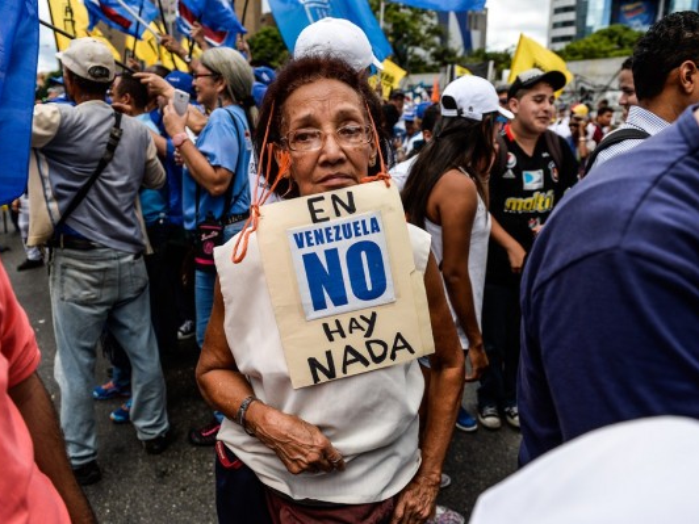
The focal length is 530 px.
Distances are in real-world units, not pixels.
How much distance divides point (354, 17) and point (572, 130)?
794 centimetres

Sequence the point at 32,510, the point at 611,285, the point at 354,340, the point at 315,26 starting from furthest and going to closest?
the point at 315,26 > the point at 354,340 > the point at 32,510 > the point at 611,285

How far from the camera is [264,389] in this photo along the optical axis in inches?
55.0

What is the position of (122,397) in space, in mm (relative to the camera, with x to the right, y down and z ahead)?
(-1573, 939, 3721)

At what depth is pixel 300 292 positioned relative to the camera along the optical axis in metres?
1.32

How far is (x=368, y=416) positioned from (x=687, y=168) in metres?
0.92

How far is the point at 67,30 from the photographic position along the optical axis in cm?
591

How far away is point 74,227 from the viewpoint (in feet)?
8.91

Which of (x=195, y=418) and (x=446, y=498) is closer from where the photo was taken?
(x=446, y=498)

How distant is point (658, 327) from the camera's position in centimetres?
63

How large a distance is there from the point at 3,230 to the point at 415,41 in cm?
3692

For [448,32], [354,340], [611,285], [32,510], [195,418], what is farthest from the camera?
[448,32]

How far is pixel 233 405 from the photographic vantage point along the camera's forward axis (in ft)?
4.65

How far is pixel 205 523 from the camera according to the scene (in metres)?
2.56

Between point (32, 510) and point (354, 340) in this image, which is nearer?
point (32, 510)

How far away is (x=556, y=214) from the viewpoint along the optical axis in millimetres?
783

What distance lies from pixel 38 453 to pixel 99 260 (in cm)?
174

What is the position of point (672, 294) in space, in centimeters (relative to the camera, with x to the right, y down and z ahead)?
(38, 4, 63)

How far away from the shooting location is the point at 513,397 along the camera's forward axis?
345 centimetres

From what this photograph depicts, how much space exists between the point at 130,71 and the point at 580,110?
10.0m

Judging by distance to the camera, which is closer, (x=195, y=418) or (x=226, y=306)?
(x=226, y=306)

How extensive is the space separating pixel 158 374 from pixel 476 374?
5.87 feet

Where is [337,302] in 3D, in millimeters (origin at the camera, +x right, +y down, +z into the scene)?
(-31, 102, 1339)
